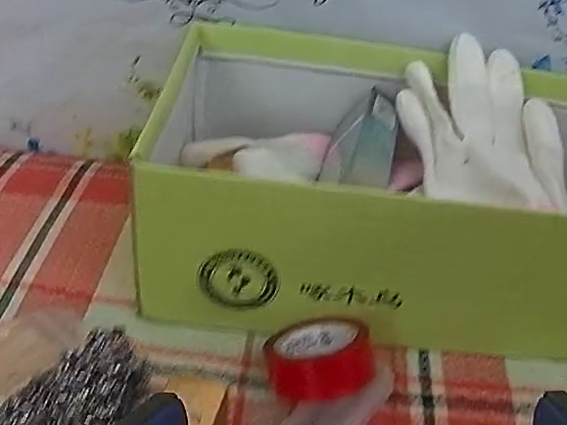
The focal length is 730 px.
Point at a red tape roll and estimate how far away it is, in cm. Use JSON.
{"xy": [321, 357], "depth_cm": 29.5}
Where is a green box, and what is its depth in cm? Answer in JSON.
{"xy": [429, 269], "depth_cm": 32.1}
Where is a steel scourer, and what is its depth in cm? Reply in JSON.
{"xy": [71, 387], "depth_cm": 22.4}
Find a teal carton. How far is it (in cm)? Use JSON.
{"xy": [365, 147], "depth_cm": 37.4}
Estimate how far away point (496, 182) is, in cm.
38.9
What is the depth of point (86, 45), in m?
0.418
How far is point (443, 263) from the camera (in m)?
0.319
